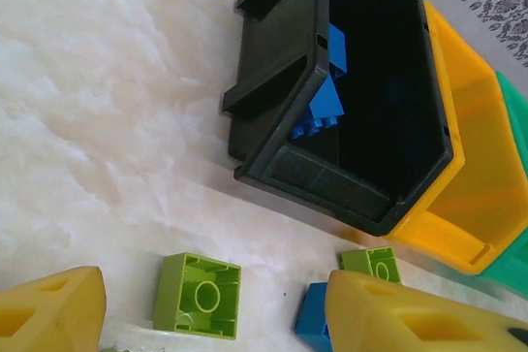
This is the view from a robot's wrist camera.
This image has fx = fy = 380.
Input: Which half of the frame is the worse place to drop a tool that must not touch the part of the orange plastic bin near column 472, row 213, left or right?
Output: right
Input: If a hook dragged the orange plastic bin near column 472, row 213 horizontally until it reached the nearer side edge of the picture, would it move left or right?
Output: right
